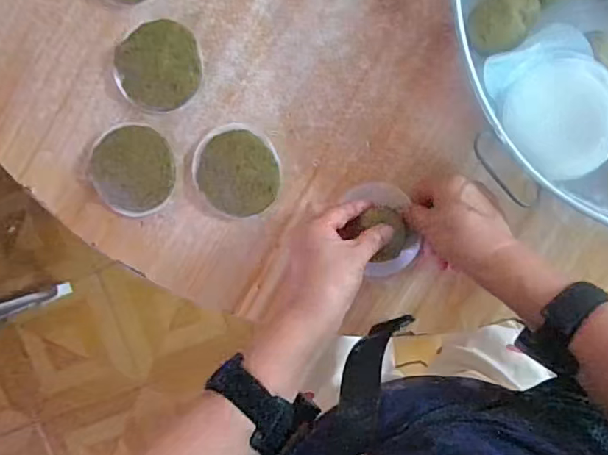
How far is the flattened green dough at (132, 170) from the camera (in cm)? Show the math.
Edges: (132, 124), (132, 217)
Actual size ≈ 9.1 cm
Size in pixels = 217 - 124 = 93 px
Focal length ≈ 520 px
Depth = focal length × actual size / size in pixels = 520 × 9.1 / 93 = 50.9 cm
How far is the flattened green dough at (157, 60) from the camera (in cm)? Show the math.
Edges: (158, 19), (159, 113)
Actual size ≈ 8.9 cm
Size in pixels = √((159 - 158)² + (113 - 19)²) = 94 px
Depth = focal length × actual size / size in pixels = 520 × 8.9 / 94 = 49.2 cm
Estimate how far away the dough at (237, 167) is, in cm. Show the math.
Edges: (237, 126), (237, 218)
Actual size ≈ 8.8 cm
Size in pixels = 218 - 126 = 92 px
Depth = focal length × actual size / size in pixels = 520 × 8.8 / 92 = 49.7 cm
